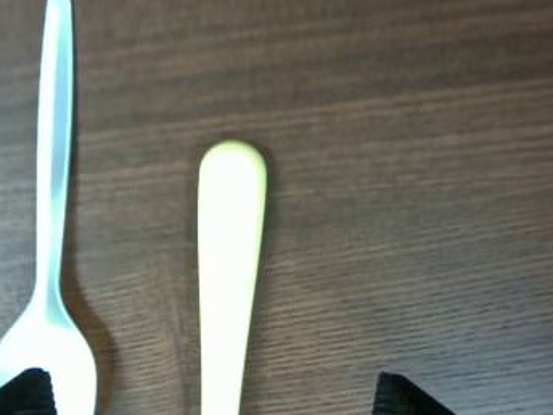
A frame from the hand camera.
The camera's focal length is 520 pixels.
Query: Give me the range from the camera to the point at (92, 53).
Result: Roughly 17.3 centimetres.
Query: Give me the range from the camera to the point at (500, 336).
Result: Roughly 19.5 centimetres.
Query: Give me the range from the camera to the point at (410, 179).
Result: Roughly 18.7 centimetres.
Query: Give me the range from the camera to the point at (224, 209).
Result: Roughly 17.8 centimetres.
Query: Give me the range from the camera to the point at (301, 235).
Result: Roughly 18.4 centimetres.
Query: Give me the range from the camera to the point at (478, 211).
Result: Roughly 19.1 centimetres.
